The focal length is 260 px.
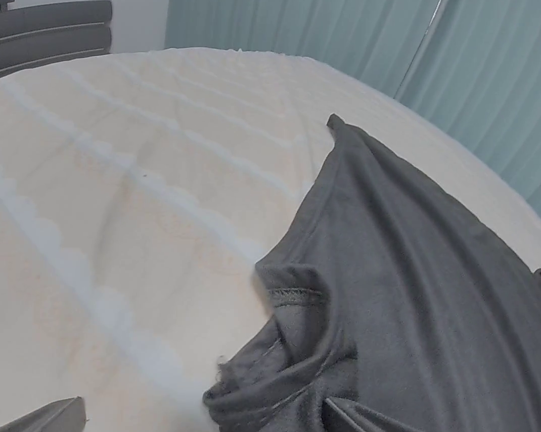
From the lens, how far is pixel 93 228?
115 mm

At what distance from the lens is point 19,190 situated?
11.6 centimetres

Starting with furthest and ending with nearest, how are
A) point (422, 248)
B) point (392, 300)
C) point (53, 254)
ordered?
point (422, 248), point (392, 300), point (53, 254)

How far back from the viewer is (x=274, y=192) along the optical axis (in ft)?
0.65

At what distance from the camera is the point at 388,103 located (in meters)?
0.93

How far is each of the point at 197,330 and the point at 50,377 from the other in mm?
62

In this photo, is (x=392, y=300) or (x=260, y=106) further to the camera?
(x=260, y=106)

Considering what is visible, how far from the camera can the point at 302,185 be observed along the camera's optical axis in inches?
8.65

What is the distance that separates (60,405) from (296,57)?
1.18m

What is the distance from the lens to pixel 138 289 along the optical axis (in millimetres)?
100

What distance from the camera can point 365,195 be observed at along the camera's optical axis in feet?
0.78

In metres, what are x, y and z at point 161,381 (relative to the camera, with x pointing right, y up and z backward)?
(-0.038, -0.059, -0.076)

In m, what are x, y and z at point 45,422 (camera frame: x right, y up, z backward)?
(-0.062, -0.057, -0.041)

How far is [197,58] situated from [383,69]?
1.28m

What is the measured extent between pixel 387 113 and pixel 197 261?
2.453ft

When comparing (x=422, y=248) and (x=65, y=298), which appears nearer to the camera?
(x=65, y=298)

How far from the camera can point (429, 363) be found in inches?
4.86

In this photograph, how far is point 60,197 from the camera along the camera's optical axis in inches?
4.84

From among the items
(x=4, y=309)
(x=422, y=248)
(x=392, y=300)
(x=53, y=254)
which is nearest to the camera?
(x=4, y=309)

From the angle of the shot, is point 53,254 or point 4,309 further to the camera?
point 53,254

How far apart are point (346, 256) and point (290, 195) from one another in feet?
0.21

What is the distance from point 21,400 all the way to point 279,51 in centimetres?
193.9

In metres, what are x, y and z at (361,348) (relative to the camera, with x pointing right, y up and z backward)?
(0.047, -0.061, -0.117)
